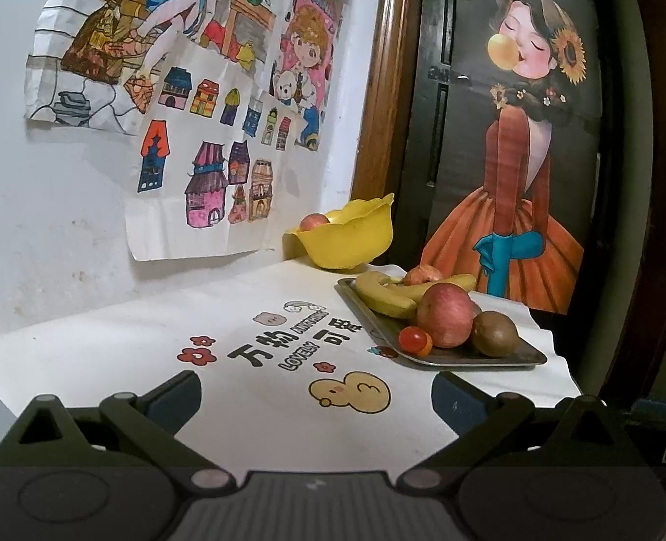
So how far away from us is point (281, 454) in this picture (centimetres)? approximately 18.0 centimeters
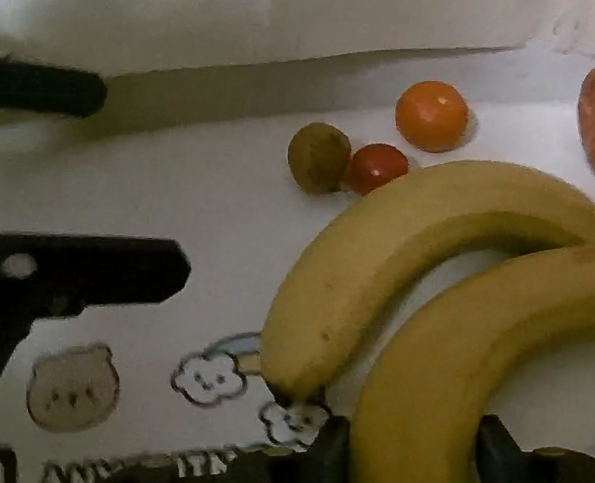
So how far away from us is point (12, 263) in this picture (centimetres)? approximately 10.9 centimeters
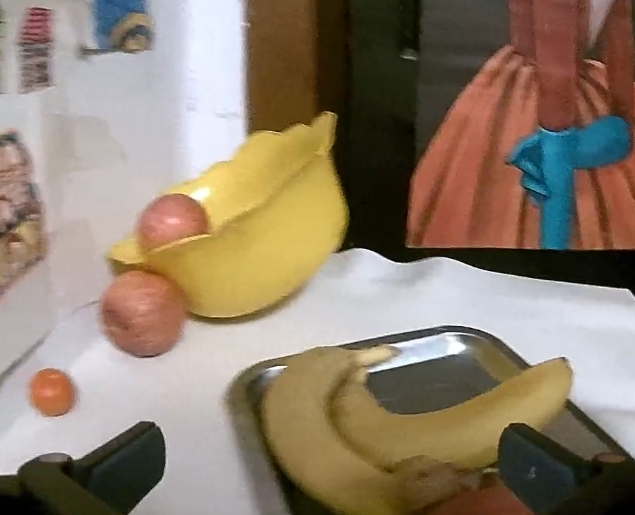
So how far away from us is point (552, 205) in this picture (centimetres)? approximately 84.7 centimeters
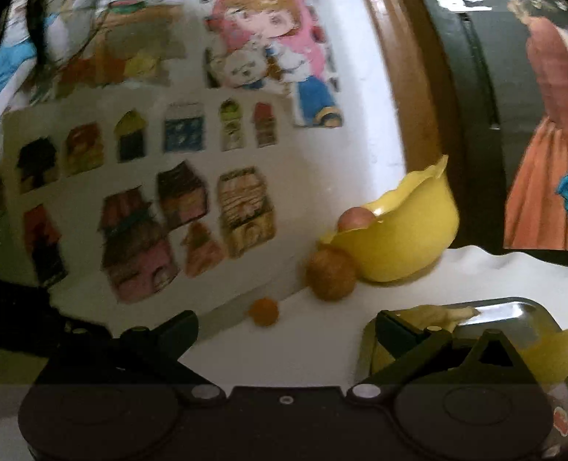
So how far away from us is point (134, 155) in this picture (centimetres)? approximately 24.3 centimeters
